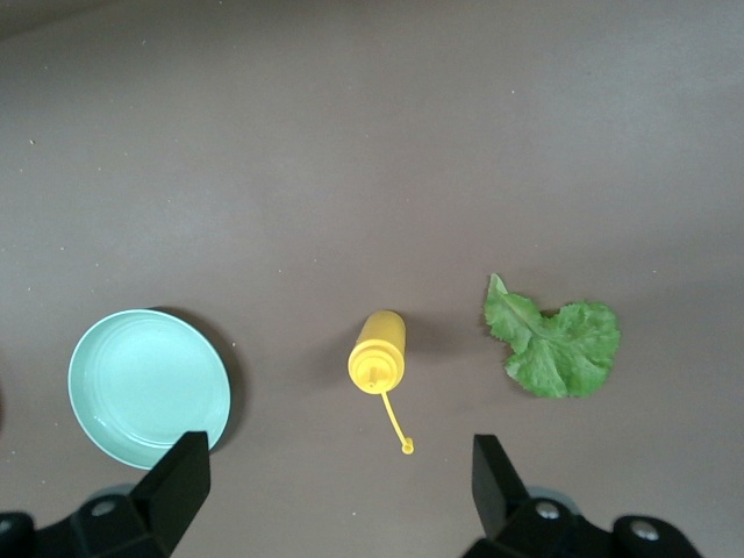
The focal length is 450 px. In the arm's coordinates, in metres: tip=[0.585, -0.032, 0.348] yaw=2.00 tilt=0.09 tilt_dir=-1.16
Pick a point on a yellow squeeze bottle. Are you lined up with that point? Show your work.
Yellow squeeze bottle: at (378, 355)
Going straight down, the gripper lands at: (391, 298)
Error right in the picture ≈ -0.004 m
Error up in the picture ≈ -0.025 m
Picture right, in the arm's axes = (cos(yaw), sin(yaw)) = (cos(2.00), sin(2.00)) = (-0.416, 0.909)
Picture up, in the arm's axes = (-sin(yaw), cos(yaw)) = (-0.909, -0.416)
Move = error right * picture right + error up * picture up = -0.004 * (-0.416, 0.909) + (-0.025) * (-0.909, -0.416) = (0.024, 0.007) m
New position = tip + move = (0.585, -0.032) + (0.024, 0.007) = (0.609, -0.025) m
Length of the move = sqrt(0.024^2 + 0.007^2) = 0.025 m
Lined up (within 0.02 m)? 0.025 >= 0.02, so no
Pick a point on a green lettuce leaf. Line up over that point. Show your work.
Green lettuce leaf: at (564, 351)
Going straight down, the gripper lands at: (391, 298)
Error right in the picture ≈ 0.190 m
Error up in the picture ≈ -0.058 m
Picture right, in the arm's axes = (cos(yaw), sin(yaw)) = (cos(2.00), sin(2.00)) = (-0.416, 0.909)
Picture up, in the arm's axes = (-sin(yaw), cos(yaw)) = (-0.909, -0.416)
Move = error right * picture right + error up * picture up = 0.190 * (-0.416, 0.909) + (-0.058) * (-0.909, -0.416) = (-0.026, 0.197) m
New position = tip + move = (0.585, -0.032) + (-0.026, 0.197) = (0.559, 0.165) m
Length of the move = sqrt((-0.026)^2 + 0.197^2) = 0.199 m
Already lined up (within 0.02 m)? 0.199 >= 0.02, so no
